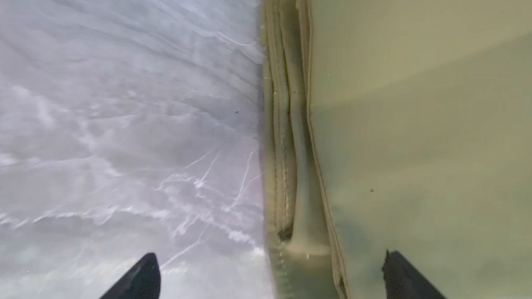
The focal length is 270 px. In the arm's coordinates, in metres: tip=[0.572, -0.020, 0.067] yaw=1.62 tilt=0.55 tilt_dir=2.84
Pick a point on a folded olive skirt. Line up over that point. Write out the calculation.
Folded olive skirt: at (436, 110)
Where the gripper would land: (255, 221)
Gap right in the picture ≈ 0.093 m
Gap up in the picture ≈ 0.056 m
Picture right, in the arm's axes = (cos(yaw), sin(yaw)) = (cos(1.62), sin(1.62)) = (-0.049, 0.999)
Picture up, in the arm's axes = (-sin(yaw), cos(yaw)) = (-0.999, -0.049)
Move = gap right × picture right + gap up × picture up = 0.093 × (-0.049, 0.999) + 0.056 × (-0.999, -0.049) = (-0.061, 0.090) m
Goal = tip + move = (0.572, -0.020) + (-0.061, 0.090) = (0.511, 0.070) m
Distance to move = √((-0.061)² + 0.090²) = 0.109 m
Lined up before moving (within 0.02 m)? 0.109 ≥ 0.02, so no
